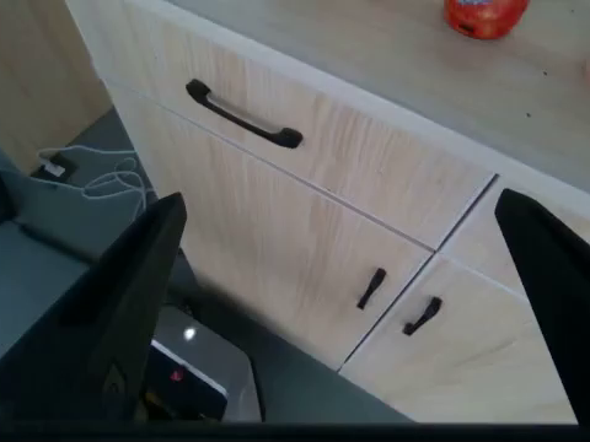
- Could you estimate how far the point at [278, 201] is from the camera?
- Roughly 529 millimeters.
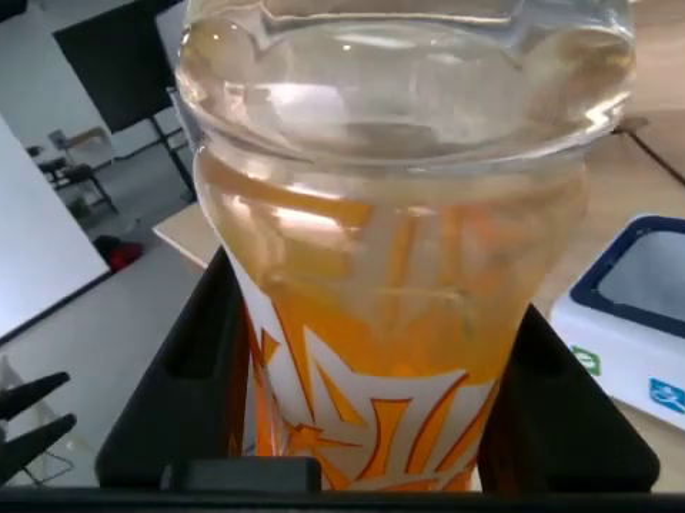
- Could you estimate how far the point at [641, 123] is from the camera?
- Roughly 615 millimeters.
